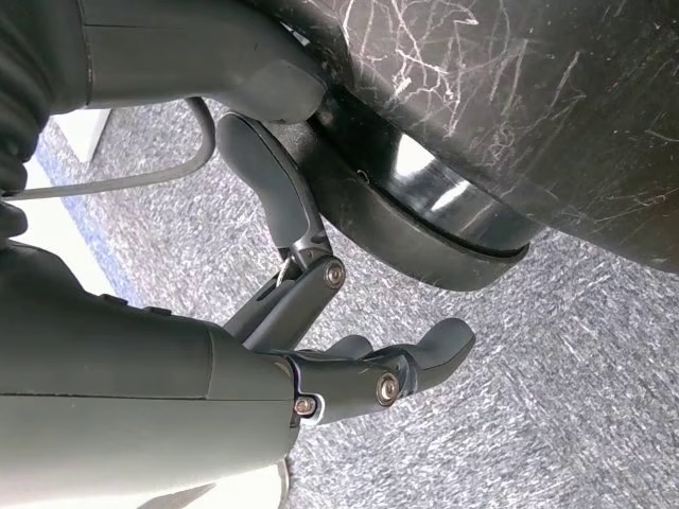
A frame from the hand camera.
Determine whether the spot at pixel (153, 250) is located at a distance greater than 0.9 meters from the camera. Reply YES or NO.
NO.
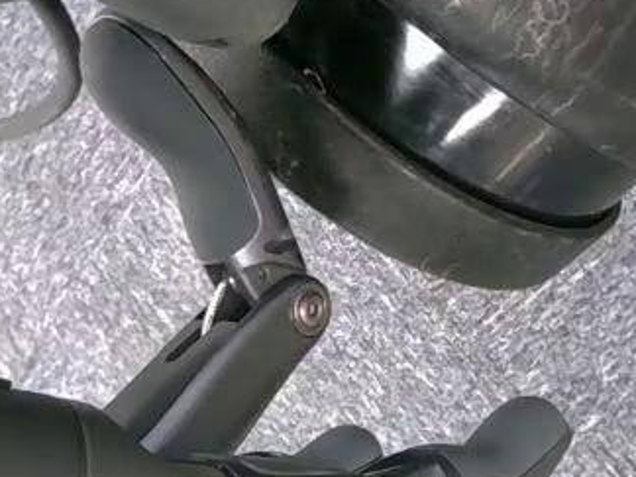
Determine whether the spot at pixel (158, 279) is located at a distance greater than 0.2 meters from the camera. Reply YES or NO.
YES.
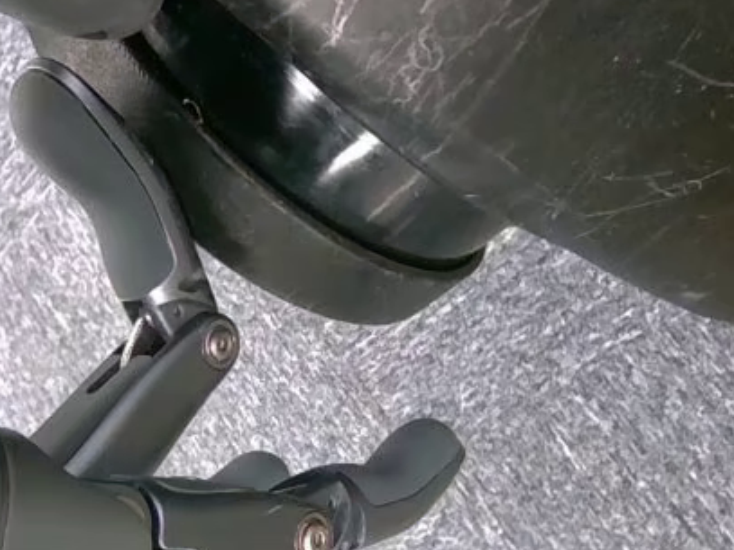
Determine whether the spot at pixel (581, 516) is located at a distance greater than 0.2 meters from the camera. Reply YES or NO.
YES.
